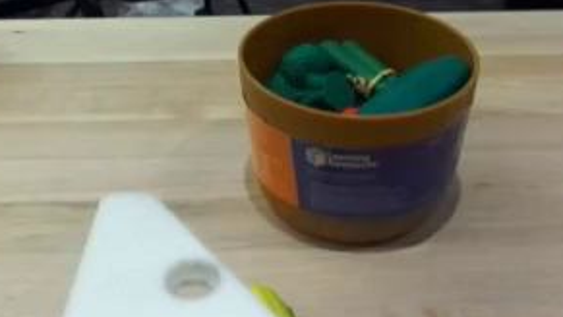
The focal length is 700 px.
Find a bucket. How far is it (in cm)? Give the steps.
Position in the image: (353, 171)
Endpoints: (248, 122), (465, 122)
Apparent size = 465 - 248 = 217 px
Physical size ≈ 11.8 cm
Depth = focal length × physical size / apparent size = 700 × 11.8 / 217 = 38.1 cm
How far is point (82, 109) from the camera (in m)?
0.54
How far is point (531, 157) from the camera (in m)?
0.48
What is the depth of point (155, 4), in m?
2.65
